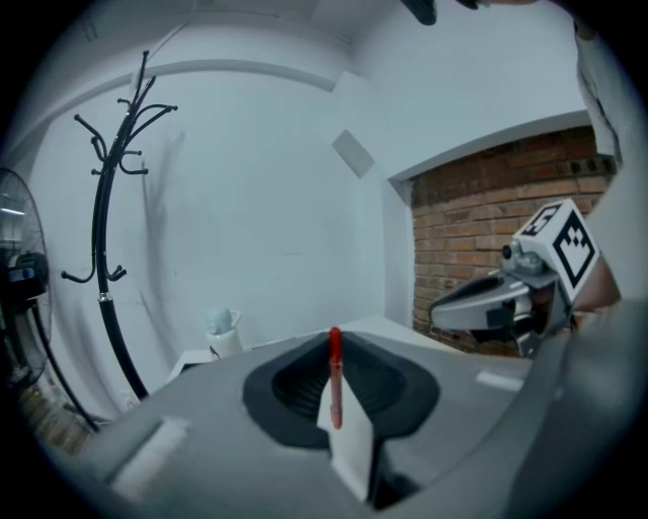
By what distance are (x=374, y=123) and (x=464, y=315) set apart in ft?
3.169

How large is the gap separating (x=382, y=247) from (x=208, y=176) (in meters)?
0.802

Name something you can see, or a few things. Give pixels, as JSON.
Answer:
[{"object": "thin red pen", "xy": [333, 385]}]

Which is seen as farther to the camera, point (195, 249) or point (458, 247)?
point (458, 247)

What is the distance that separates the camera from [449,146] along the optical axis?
0.389 m

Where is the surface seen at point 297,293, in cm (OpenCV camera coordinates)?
(-13.3, 16.6, 64.1)

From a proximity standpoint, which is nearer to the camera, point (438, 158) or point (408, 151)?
point (438, 158)

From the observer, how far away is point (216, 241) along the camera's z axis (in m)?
0.503

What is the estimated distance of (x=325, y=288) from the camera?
70.1cm

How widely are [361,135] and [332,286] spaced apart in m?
0.756

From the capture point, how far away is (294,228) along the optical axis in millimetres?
641

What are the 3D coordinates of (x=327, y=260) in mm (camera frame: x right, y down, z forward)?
(-1, 23, 708)

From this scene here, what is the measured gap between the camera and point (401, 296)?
0.712 metres

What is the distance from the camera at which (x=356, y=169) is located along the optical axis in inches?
30.07

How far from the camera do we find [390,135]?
60.2 cm

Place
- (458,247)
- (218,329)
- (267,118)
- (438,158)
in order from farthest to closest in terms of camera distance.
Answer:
1. (267,118)
2. (458,247)
3. (438,158)
4. (218,329)

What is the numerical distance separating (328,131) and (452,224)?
0.793 metres

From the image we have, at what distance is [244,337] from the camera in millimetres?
536
